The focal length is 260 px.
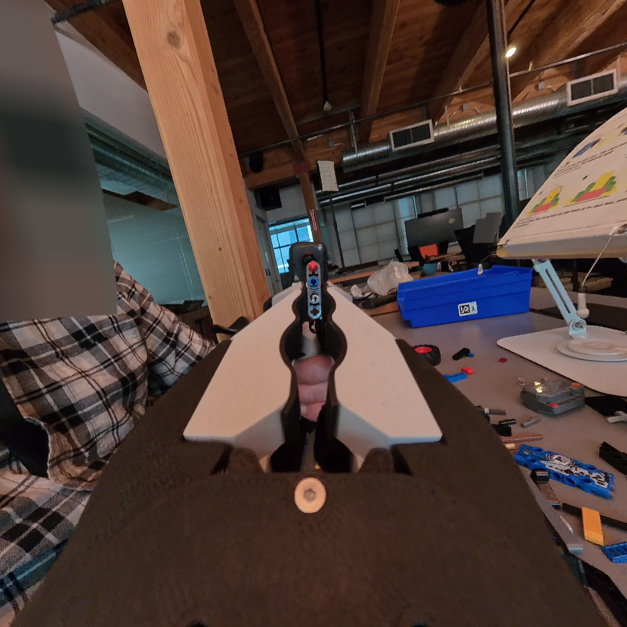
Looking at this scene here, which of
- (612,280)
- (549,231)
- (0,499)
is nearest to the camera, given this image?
(0,499)

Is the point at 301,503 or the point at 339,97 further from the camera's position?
the point at 339,97

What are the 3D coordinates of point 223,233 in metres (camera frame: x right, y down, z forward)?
(-0.287, -0.258, 0.842)

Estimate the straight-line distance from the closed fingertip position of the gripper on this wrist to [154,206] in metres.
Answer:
4.28

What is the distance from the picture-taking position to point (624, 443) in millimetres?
230

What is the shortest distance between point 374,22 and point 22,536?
163.34 inches

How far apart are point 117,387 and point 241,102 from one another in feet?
14.68

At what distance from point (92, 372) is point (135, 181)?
3807 millimetres

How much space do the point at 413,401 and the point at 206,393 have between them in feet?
0.19

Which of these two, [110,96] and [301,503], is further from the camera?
[110,96]

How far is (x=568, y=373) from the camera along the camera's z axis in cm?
34.4

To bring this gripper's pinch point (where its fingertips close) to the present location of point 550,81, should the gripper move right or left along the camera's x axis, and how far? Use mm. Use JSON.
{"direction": "right", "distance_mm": 4090}

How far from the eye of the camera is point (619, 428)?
0.811ft

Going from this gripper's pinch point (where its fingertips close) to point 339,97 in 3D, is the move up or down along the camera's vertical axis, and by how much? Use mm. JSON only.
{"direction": "up", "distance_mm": 3296}

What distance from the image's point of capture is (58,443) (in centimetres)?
25.5

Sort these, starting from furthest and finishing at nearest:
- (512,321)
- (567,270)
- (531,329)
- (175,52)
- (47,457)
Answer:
(567,270) → (175,52) → (512,321) → (531,329) → (47,457)

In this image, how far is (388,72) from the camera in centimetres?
374.3

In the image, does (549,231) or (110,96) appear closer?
(549,231)

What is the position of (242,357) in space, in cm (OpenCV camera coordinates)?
(-2.3, 1.4, 8.6)

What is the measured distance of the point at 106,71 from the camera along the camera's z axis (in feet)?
7.55

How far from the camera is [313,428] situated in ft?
1.11

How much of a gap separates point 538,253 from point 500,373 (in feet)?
0.61

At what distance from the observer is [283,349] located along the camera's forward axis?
3.55 inches

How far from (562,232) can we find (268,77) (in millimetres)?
3644

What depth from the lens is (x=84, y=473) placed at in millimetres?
259

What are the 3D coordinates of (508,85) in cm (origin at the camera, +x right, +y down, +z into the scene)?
(72.3, -84.5, 97.6)

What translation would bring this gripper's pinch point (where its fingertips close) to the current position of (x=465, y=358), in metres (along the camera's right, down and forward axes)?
(0.266, 0.093, 0.309)
